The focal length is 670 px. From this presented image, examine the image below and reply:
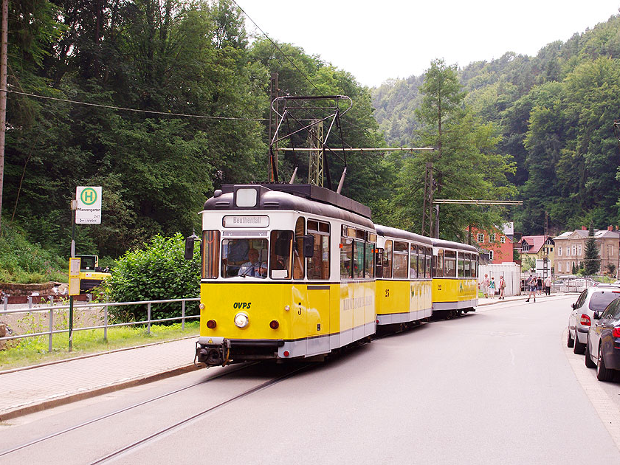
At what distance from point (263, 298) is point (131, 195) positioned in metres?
31.4

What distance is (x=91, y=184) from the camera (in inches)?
1497

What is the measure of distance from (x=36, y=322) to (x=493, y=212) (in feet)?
162

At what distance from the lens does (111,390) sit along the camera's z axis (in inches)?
398

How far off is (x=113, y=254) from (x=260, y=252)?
3083cm

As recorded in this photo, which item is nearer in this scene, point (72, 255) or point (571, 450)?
point (571, 450)

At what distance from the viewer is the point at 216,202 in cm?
1175

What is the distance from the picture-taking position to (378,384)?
11.0m

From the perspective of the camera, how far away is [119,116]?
41293 millimetres

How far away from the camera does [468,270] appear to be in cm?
3229

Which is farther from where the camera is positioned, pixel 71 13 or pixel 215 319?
pixel 71 13

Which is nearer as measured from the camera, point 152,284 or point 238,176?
point 152,284

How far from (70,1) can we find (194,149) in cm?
1191

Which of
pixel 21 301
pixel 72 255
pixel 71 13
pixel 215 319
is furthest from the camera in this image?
pixel 71 13

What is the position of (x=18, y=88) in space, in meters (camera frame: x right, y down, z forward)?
(-13.84, -6.81, 31.83)

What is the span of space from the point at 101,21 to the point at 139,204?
12.2 metres

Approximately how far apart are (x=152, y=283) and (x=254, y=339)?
961cm

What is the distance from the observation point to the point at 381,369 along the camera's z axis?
12983mm

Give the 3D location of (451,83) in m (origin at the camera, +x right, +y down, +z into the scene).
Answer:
(12.46, -13.11, 59.53)

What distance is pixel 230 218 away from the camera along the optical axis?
11.6 meters

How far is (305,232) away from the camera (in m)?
12.0

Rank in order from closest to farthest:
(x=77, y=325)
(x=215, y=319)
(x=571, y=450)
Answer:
(x=571, y=450) < (x=215, y=319) < (x=77, y=325)

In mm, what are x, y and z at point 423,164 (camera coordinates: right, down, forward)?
(9770, -5886, 58224)
